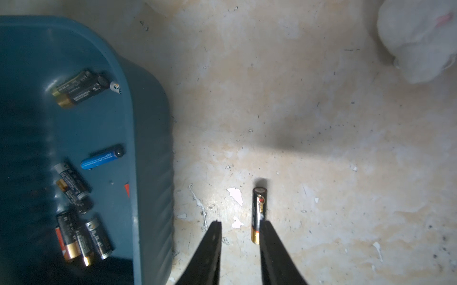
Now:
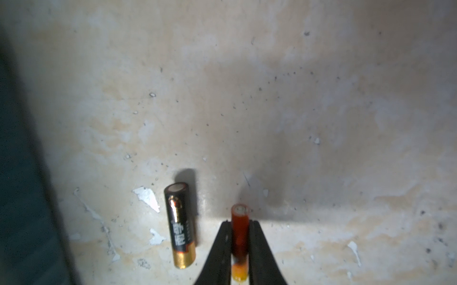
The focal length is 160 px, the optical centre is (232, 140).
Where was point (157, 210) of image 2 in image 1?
[241, 204]
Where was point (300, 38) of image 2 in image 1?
[348, 104]
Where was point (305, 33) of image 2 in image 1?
[351, 102]
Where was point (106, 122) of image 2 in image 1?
[218, 144]
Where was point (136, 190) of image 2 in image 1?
[229, 189]
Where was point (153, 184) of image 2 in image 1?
[241, 186]
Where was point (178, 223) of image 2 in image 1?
[261, 213]
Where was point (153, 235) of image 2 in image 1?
[235, 221]
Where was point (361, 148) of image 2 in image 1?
[385, 176]
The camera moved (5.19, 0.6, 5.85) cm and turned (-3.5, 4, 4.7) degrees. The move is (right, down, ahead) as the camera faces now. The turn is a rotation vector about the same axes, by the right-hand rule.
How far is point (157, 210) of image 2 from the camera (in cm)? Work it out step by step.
Same point in image 1: (241, 204)
Lens distortion: small
Without the rotation = (241, 204) rotated by (3.5, -4, -4.7) degrees = (234, 192)
Shift in x = 234 - 157 = 77 px
Pixels from centre = 234 - 232 = 2 px
Depth = (focal length · move right - pixels from centre · move ahead) / shift = (160 · 5.19 - 2 · 5.85) / 77 = (830.4 - 11.7) / 77 = 818.7 / 77 = 10.6 cm
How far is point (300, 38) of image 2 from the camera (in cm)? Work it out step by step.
Same point in image 1: (348, 104)
Lens distortion: small, but non-square pixels can throw off triangulation
Depth ≈ 8.6 cm
